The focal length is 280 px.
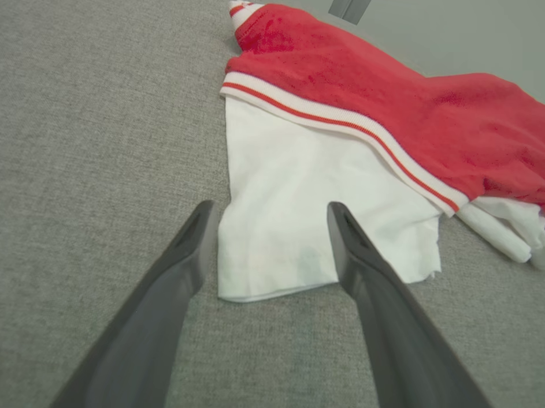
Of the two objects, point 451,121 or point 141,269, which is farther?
point 451,121

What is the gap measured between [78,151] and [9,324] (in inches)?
2.79

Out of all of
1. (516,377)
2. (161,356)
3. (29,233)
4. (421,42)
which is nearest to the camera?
(161,356)

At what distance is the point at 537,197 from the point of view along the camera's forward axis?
175 millimetres

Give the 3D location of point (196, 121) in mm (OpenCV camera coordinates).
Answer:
(-41, -45, 149)

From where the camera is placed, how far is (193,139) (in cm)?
14.2

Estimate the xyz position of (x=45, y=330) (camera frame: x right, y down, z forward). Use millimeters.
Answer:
(-75, 42, 90)

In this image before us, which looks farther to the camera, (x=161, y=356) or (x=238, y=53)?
(x=238, y=53)

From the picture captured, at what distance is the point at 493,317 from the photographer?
0.516ft

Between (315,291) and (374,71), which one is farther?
(374,71)

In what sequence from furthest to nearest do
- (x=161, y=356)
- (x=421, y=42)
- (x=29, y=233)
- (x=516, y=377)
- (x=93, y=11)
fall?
(x=421, y=42)
(x=93, y=11)
(x=516, y=377)
(x=29, y=233)
(x=161, y=356)

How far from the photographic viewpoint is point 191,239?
0.084 metres

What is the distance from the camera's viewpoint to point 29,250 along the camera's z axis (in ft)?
0.318

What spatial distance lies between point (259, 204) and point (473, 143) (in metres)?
0.151

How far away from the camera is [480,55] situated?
0.674 metres

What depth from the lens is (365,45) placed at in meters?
0.189

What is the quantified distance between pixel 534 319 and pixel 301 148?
17.4cm

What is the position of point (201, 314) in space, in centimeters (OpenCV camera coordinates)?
(-2.7, 4.3, 10.9)

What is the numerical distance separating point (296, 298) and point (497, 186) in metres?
0.143

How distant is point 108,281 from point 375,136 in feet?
0.492

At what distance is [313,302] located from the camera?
0.415 feet

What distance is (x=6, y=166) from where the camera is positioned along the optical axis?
0.348 ft

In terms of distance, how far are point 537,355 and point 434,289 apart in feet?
0.252
